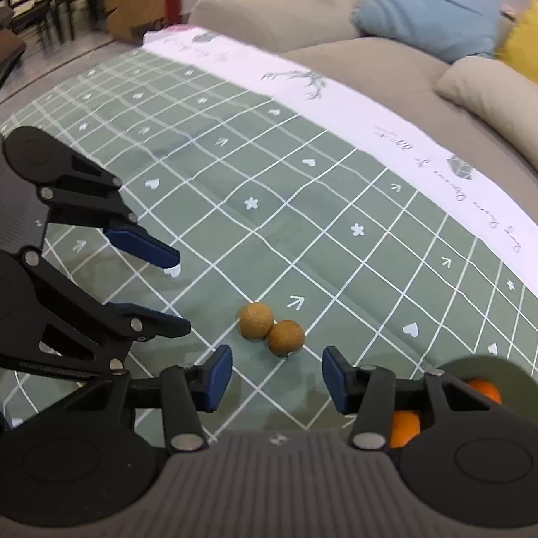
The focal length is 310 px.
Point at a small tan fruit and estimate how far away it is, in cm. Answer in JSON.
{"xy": [257, 318], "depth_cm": 22.3}
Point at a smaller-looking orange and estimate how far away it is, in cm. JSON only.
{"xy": [406, 424], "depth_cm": 16.9}
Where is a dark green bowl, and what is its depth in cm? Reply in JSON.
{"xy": [523, 397], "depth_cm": 16.9}
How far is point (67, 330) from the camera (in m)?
0.10
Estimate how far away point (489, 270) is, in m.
0.31
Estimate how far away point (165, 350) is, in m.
0.22
